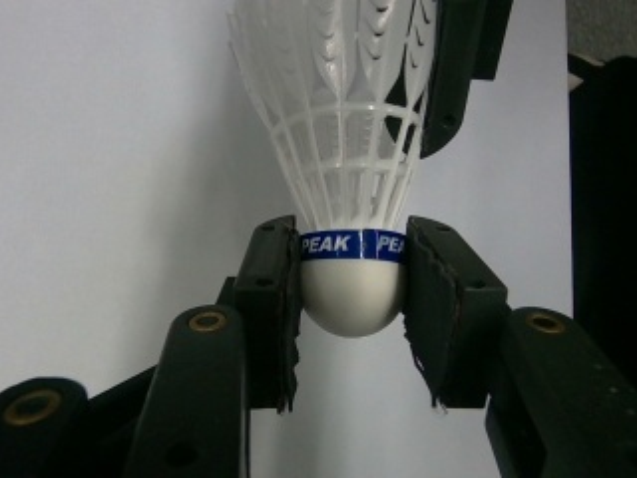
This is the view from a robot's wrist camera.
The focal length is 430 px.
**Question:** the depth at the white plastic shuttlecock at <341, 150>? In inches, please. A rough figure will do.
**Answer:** ~3 in

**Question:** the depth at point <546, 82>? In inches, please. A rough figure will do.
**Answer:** ~9 in

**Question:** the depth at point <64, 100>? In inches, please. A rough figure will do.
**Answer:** ~9 in

